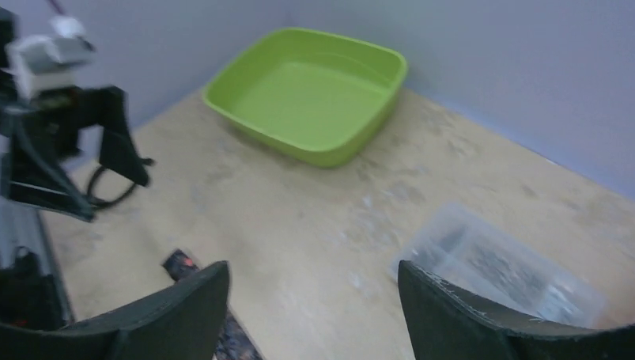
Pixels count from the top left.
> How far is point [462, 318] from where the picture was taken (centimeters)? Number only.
8.1
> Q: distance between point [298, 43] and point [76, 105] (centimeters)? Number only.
51.0
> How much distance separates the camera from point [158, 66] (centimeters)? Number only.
78.6
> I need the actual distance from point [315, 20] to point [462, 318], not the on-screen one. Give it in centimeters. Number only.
85.6
